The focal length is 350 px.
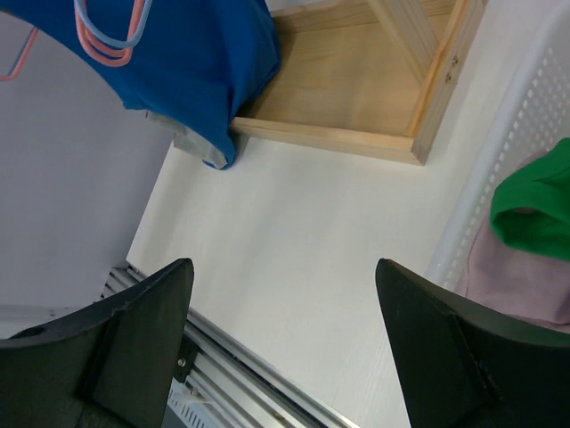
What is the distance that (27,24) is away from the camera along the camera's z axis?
0.650 metres

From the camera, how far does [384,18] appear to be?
0.347 meters

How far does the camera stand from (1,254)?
0.707 meters

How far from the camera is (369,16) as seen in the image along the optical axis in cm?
54.5

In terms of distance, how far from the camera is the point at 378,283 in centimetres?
14.6

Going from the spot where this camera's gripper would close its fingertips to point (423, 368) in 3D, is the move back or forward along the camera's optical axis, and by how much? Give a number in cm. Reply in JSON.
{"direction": "back", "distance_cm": 5.1}

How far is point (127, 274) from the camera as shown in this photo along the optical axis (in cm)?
84.6

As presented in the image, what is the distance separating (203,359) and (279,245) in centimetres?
24.1

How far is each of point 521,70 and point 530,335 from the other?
324 mm

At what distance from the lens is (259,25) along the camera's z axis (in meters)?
0.589

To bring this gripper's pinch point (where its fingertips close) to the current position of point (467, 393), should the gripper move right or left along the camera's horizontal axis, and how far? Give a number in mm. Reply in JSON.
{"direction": "right", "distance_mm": 40}

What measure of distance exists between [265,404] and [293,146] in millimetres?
404

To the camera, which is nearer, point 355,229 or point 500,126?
point 500,126

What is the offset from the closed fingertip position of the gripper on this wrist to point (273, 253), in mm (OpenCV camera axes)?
(-22, 38, 413)

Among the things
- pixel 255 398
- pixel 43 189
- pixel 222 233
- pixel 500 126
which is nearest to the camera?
pixel 500 126

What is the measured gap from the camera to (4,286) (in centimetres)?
72.4

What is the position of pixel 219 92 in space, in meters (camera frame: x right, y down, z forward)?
(-0.118, -0.215, 0.596)

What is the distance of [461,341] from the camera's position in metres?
0.077

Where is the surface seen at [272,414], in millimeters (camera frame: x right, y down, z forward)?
(-23, 274, 483)

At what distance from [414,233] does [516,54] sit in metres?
0.244

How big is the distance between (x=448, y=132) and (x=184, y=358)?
548mm

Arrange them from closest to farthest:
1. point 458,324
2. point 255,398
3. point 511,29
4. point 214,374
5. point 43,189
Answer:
point 458,324
point 511,29
point 255,398
point 214,374
point 43,189

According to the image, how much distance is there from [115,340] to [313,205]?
467mm

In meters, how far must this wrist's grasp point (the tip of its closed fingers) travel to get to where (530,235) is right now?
0.231

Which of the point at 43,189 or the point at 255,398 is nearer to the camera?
the point at 255,398

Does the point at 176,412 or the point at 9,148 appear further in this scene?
the point at 9,148

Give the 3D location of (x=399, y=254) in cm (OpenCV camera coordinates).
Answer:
(13.8, 4.6, 43.5)
